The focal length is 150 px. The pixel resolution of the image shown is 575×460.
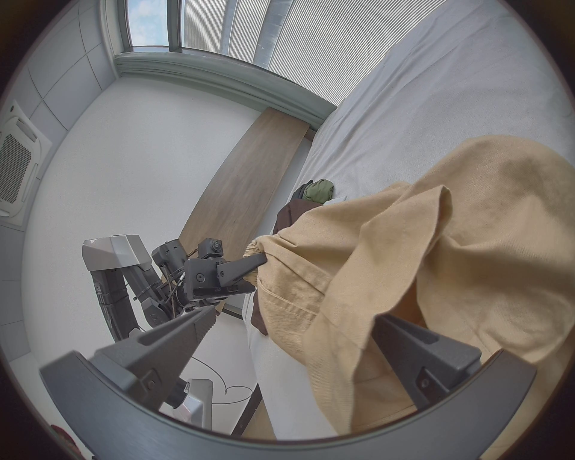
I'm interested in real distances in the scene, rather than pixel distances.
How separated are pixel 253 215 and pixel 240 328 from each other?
0.66 metres

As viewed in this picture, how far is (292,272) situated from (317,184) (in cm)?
33.5

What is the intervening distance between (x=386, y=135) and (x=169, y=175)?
1.16 m

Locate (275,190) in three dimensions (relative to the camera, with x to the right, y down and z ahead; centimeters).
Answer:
(-6.9, -25.2, 96.4)

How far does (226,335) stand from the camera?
0.75 meters

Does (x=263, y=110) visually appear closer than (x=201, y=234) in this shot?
No

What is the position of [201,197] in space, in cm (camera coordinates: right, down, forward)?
(-50.7, -19.6, 84.1)

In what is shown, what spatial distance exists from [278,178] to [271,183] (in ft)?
0.20

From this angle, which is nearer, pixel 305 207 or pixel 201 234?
pixel 305 207

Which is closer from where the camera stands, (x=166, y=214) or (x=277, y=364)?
(x=277, y=364)

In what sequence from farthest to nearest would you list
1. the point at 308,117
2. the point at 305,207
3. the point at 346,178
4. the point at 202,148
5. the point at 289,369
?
the point at 308,117 → the point at 202,148 → the point at 305,207 → the point at 346,178 → the point at 289,369

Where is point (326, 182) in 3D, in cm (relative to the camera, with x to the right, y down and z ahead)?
(10.7, -13.0, 40.6)

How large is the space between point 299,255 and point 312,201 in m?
0.29

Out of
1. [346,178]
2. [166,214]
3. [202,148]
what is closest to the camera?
[346,178]

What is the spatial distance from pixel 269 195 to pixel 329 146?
46.6 centimetres

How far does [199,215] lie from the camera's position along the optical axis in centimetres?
82.1

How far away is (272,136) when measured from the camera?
1.03 m

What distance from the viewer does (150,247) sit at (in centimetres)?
74.4

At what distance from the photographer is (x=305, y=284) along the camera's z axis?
133 mm

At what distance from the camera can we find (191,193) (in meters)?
0.88

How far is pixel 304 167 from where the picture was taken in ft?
2.89

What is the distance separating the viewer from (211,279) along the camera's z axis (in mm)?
177

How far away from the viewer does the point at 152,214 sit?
77.4 cm
